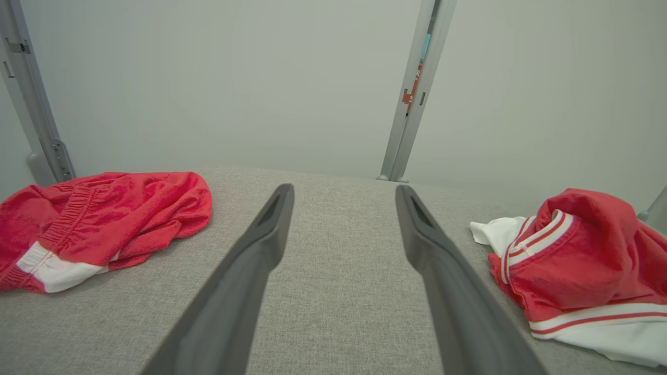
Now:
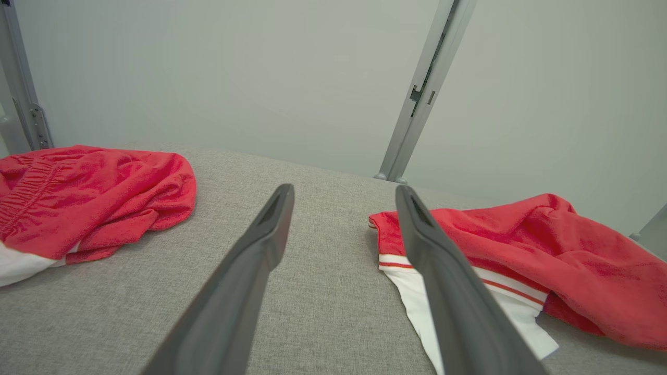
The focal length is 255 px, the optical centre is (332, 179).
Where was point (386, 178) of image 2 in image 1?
[388, 179]
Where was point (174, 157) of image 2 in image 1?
[190, 175]
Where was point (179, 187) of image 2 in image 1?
[197, 200]
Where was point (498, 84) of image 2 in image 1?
[485, 79]
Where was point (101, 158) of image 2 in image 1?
[129, 180]
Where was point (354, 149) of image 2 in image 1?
[354, 154]
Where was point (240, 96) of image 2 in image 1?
[243, 114]
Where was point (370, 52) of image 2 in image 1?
[360, 63]
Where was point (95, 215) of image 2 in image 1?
[131, 228]
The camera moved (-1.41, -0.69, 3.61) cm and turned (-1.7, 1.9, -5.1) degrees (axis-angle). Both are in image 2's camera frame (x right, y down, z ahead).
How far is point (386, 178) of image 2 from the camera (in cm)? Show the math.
Match in image 1: (388, 179)
Lens distortion: small
Corrected for the turn = (388, 179) rotated by (1.7, -1.9, 5.1) degrees = (379, 176)
Parallax in x = 379 − 386 = -7 px, too small to triangulate
Depth by eye ≈ 76.1 cm
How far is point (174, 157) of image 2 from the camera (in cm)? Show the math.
Match in image 1: (190, 175)
Lens distortion: small
Corrected for the turn = (190, 175) rotated by (1.7, -1.9, 5.1) degrees = (180, 154)
Parallax in x = 180 − 174 = 6 px, too small to triangulate
Depth by eye ≈ 29.4 cm
